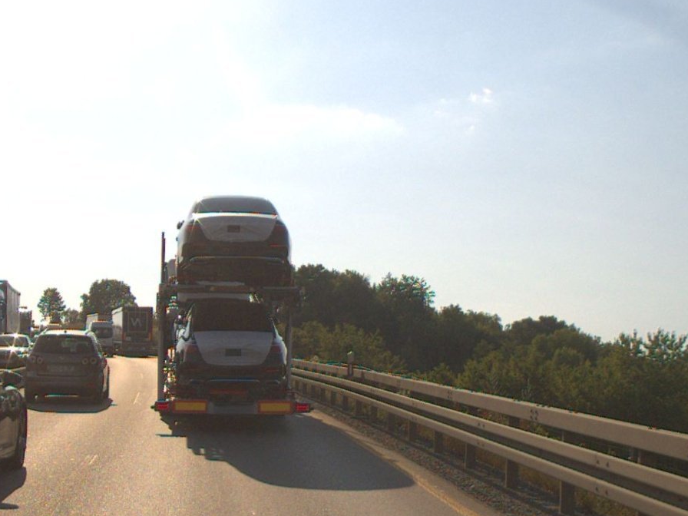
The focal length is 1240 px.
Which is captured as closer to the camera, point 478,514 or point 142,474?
point 478,514

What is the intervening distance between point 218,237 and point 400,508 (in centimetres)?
886

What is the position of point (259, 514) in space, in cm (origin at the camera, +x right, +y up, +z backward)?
(-73, -210, -1054)

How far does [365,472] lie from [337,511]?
298 cm

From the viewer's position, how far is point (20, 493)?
1155cm

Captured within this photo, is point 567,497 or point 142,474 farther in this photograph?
point 142,474

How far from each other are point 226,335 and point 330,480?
657cm

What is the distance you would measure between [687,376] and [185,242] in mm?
64353

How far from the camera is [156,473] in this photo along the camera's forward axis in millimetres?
13541

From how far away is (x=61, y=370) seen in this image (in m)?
26.0

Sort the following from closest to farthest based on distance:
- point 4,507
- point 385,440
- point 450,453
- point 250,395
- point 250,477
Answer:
1. point 4,507
2. point 250,477
3. point 450,453
4. point 385,440
5. point 250,395

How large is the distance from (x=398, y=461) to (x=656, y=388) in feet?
221

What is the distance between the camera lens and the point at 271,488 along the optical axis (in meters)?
12.6

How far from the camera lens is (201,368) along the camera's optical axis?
19332 millimetres

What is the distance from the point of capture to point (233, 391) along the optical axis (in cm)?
2113

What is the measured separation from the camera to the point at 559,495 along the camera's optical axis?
1256 centimetres

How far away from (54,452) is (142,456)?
1213 millimetres

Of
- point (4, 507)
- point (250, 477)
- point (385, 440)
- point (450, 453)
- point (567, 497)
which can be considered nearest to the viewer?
point (4, 507)

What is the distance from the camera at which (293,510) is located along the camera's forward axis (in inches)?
426

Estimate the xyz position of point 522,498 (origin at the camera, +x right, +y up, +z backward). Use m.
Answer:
(1.72, -2.21, -12.03)

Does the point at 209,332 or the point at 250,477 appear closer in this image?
the point at 250,477

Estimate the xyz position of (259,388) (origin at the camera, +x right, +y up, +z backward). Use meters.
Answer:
(-1.47, -2.16, -21.54)

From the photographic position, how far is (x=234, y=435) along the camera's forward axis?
18.9m
